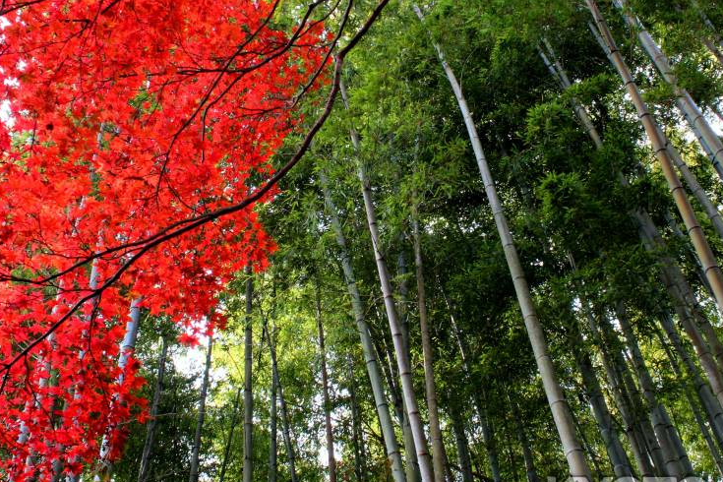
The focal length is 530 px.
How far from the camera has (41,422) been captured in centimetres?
288

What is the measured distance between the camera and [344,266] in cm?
480

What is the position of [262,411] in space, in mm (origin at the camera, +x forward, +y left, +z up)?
(7892, 1435, -2465)

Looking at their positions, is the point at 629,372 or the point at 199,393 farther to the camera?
the point at 199,393

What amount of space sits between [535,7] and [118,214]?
3519 mm

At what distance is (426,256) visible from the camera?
520 cm

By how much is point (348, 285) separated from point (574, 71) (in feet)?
11.1

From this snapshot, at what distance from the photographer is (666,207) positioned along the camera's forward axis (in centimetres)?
443

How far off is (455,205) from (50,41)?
4.11 meters

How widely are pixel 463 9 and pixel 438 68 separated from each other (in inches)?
25.4

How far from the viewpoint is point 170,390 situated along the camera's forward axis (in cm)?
716

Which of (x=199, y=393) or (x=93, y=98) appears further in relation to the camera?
(x=199, y=393)

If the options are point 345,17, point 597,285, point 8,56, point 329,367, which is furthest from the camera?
point 329,367

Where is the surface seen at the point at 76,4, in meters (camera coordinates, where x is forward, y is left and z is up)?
(2.65, 1.42, 1.18)

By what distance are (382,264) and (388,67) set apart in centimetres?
180

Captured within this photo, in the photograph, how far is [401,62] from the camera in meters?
4.74

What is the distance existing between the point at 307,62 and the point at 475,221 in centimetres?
309

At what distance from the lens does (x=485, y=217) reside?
574 centimetres

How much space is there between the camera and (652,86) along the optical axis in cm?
457

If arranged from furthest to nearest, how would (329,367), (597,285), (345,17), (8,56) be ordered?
(329,367), (597,285), (8,56), (345,17)

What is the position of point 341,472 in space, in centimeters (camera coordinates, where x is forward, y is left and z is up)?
(647, 23, -274)

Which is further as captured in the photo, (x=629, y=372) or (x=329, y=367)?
(x=329, y=367)

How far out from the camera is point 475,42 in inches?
193
